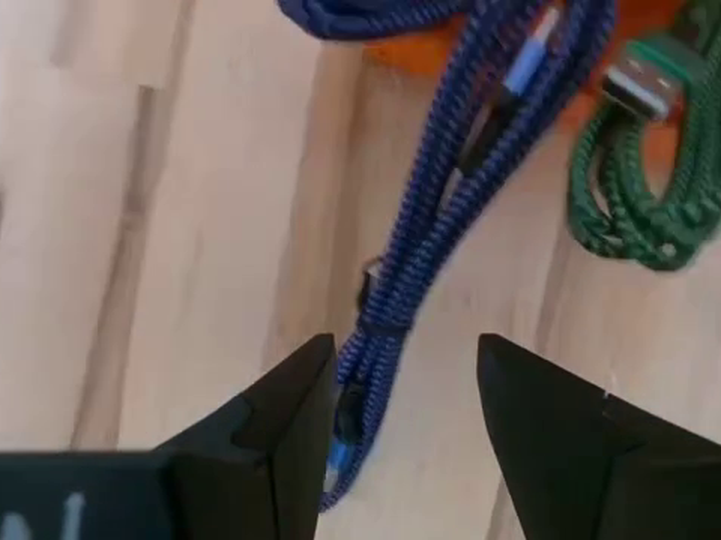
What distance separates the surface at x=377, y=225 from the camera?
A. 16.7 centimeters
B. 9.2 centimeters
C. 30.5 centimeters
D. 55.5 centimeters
A

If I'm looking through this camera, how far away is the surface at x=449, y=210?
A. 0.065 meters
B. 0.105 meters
B

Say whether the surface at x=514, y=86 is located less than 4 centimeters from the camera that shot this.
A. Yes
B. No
B

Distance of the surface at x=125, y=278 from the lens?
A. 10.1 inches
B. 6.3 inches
B

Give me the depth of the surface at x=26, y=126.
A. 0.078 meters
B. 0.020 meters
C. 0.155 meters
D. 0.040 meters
C

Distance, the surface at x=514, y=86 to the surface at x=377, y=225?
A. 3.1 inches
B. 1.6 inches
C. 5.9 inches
A

